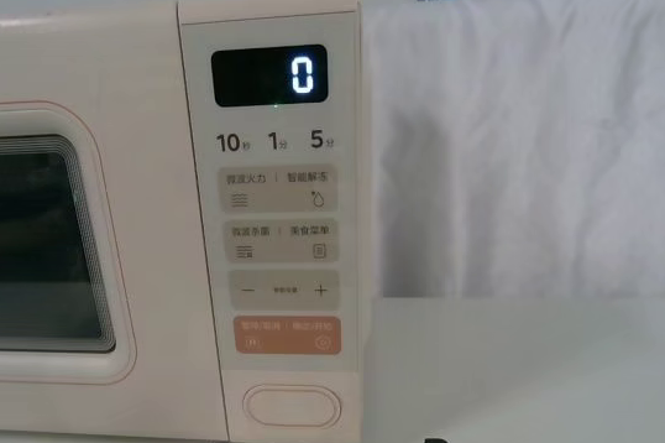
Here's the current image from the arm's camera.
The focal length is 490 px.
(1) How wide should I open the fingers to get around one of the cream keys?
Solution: ~22 millimetres
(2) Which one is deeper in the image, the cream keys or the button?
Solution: the button
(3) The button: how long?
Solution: ~57 millimetres
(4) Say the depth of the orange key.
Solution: ~267 millimetres
